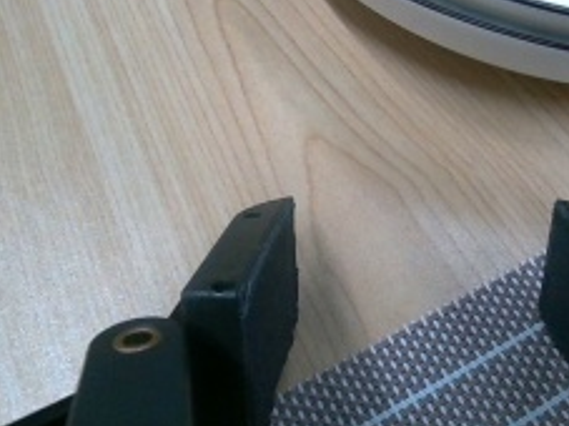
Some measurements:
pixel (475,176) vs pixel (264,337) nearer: Pixel (264,337)
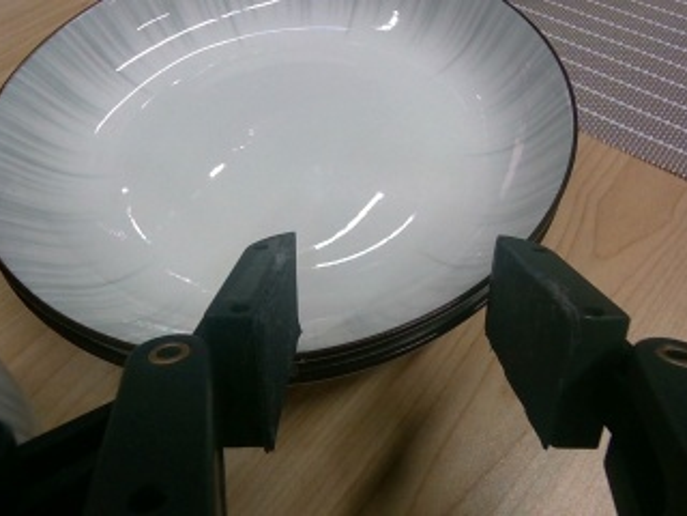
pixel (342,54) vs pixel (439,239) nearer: Pixel (439,239)
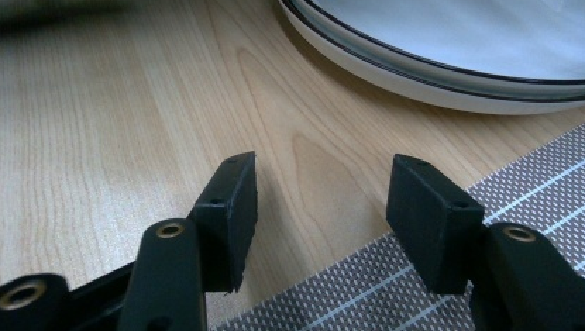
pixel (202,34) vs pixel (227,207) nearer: Pixel (227,207)
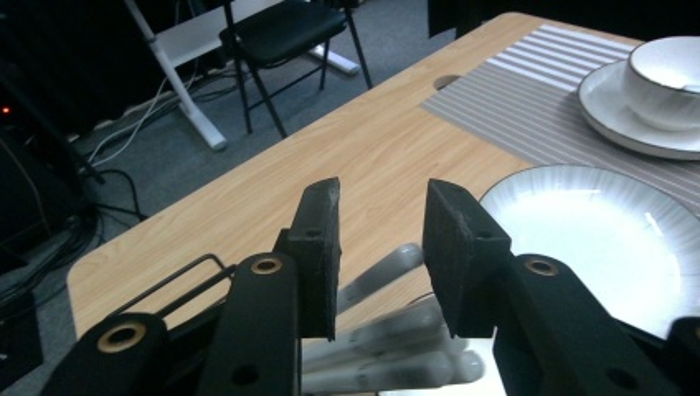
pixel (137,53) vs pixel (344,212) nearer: Pixel (344,212)
